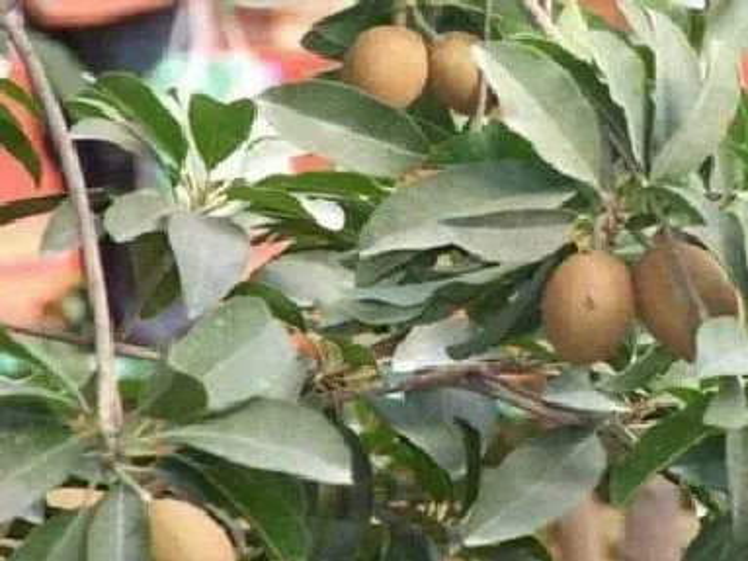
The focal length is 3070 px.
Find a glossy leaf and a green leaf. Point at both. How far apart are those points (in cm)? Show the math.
Glossy leaf: at (272, 440), depth ≈ 146.6 cm
Green leaf: at (459, 204), depth ≈ 153.4 cm
Offset in the image plane ≈ 14.6 cm
Depth offset = 153.4 − 146.6 = 6.8 cm
Total distance = √(offset in the image plane² + depth offset²) = √(14.6² + 6.8²) = 16.1 cm
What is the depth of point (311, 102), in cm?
164.0
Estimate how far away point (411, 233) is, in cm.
154.1
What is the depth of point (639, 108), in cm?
153.5
